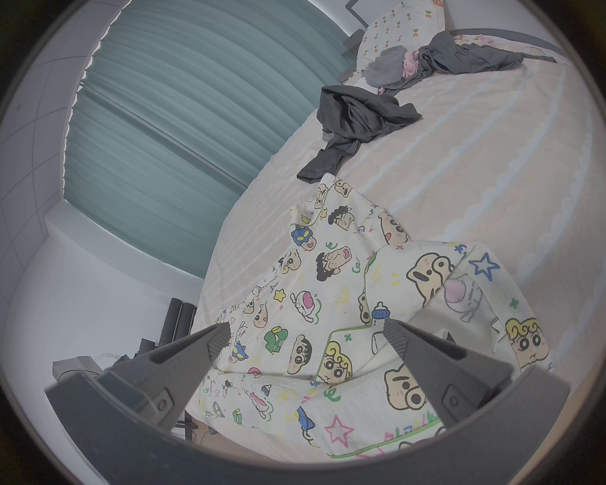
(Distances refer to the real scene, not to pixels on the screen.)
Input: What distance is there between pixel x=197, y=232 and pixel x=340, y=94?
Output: about 206.8 centimetres
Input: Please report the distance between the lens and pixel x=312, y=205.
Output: about 33.4 centimetres
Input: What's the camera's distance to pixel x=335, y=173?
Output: about 34.3 centimetres
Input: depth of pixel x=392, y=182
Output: about 22.0 centimetres
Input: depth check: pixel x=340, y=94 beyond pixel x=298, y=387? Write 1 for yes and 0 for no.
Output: 1
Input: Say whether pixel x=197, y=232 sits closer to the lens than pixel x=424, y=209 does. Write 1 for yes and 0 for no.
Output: 0
